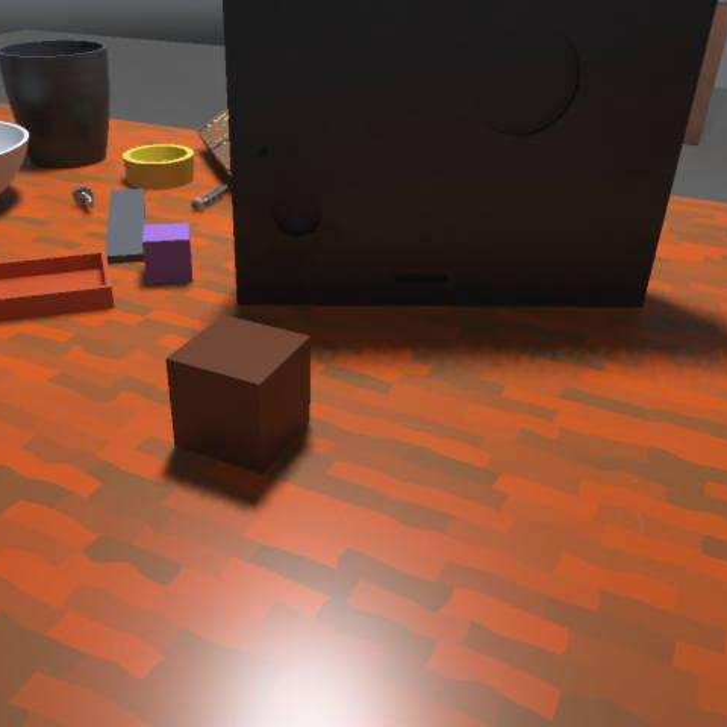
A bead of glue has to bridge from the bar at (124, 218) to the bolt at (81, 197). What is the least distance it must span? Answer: 1.0 cm
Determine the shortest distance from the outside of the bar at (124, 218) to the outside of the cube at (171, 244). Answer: 0.8 cm
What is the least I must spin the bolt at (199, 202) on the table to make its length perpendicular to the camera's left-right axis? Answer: 19°
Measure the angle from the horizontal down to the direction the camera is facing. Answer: 30°
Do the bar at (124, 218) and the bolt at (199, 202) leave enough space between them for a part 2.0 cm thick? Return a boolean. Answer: true
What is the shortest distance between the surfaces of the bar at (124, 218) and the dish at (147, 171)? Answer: 1.3 cm
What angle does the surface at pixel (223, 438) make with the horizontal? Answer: 90°
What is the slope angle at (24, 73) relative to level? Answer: 88°
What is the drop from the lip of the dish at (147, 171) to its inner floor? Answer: 1.5 cm
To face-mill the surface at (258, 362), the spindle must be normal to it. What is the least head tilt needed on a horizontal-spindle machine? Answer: 90°
